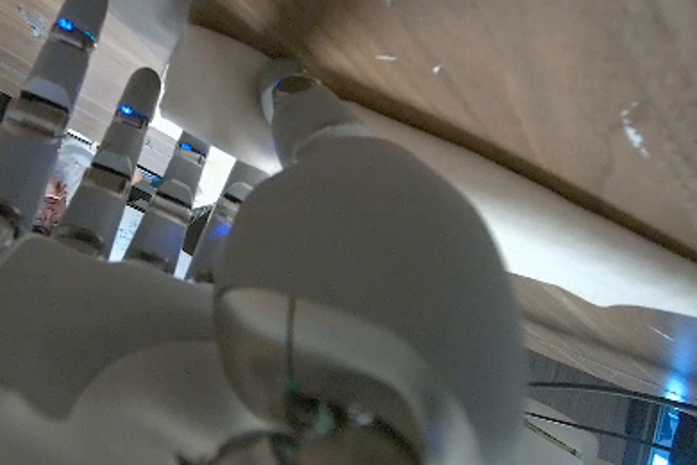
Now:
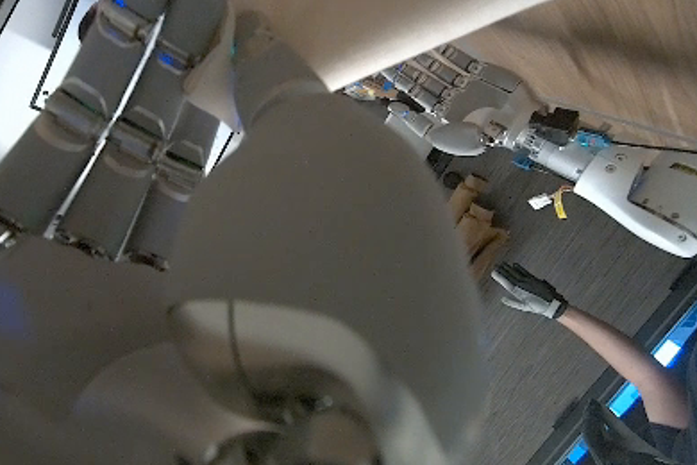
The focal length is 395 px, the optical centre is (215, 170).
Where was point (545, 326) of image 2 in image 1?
out of view
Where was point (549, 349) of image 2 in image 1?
out of view
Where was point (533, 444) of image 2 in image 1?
out of view
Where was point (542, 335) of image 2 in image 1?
out of view
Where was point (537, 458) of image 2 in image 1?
out of view
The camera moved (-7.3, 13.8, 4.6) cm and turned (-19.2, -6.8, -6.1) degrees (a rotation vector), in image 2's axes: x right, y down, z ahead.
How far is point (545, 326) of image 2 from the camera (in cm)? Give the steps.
In image 1: out of view, so can't triangulate
Depth ≈ 166.7 cm
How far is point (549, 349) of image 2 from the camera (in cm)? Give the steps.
In image 1: out of view, so can't triangulate
Depth ≈ 164.0 cm
